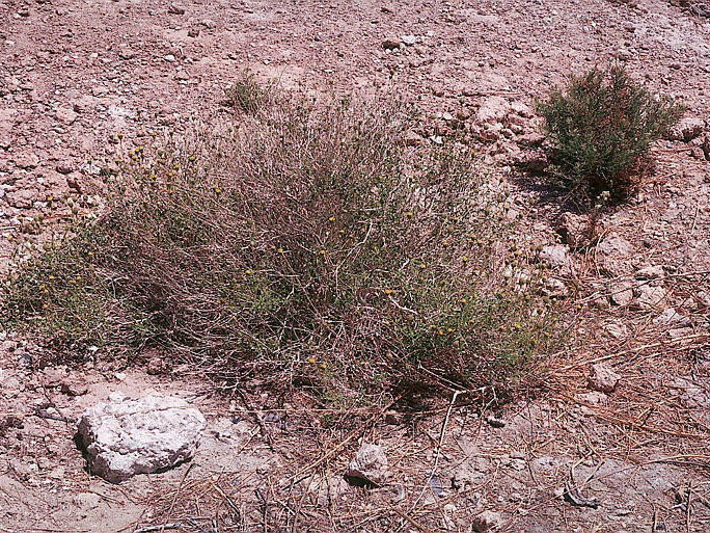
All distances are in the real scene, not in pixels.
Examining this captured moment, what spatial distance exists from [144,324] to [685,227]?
2.93 metres

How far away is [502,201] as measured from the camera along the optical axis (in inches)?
159

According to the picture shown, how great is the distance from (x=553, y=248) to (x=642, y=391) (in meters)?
0.98

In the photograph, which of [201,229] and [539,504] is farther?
[201,229]

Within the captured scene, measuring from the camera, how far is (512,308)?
11.0 feet

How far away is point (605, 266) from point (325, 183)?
155cm

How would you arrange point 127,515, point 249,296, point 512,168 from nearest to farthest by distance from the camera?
point 127,515, point 249,296, point 512,168

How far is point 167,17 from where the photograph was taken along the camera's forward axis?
546 centimetres

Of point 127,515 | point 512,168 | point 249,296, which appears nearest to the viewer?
point 127,515

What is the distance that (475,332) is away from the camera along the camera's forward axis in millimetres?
3189

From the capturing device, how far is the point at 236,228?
11.6 ft

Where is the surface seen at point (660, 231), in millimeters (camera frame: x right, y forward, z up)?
(1681, 4296, 194)

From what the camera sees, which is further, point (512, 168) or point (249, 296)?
point (512, 168)

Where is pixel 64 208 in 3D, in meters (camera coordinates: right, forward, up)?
(-1.57, 4.19, 0.32)

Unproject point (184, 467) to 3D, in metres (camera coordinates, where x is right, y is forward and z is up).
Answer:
(-0.66, 3.01, -0.78)

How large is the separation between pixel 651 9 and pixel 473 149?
100 inches

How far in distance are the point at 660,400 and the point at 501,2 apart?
375 cm

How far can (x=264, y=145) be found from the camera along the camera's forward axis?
3.83m

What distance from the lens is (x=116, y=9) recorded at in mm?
5455

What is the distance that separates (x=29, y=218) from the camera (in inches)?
162

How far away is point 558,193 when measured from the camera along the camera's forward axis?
180 inches

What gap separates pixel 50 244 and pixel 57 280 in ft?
1.15

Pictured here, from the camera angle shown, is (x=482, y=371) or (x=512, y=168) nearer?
(x=482, y=371)
